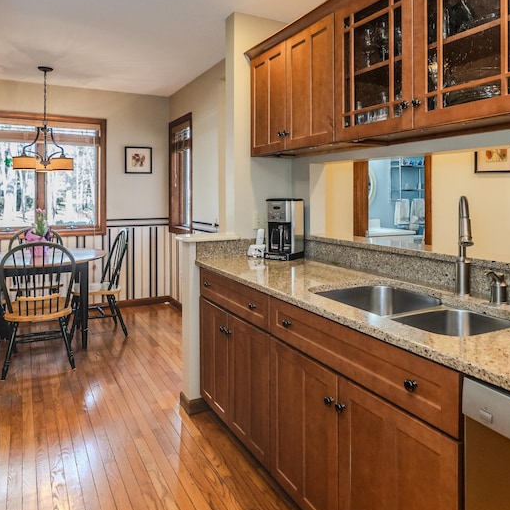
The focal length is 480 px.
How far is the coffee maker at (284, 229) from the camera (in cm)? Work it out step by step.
Opposite edges: (286, 198), (284, 260)
Real span ≈ 38.9 cm
Span in pixels = √((286 − 284)² + (260 − 198)²) = 62 px
Distance = focal length × real span ÷ span in pixels = 480 × 38.9 ÷ 62 = 301.2 cm
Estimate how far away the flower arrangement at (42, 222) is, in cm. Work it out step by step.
Opposite edges: (44, 209), (39, 239)
Real span ≈ 27.9 cm
Span in pixels = √((44 − 39)² + (239 − 209)²) = 30 px
Distance = focal length × real span ÷ span in pixels = 480 × 27.9 ÷ 30 = 446.4 cm
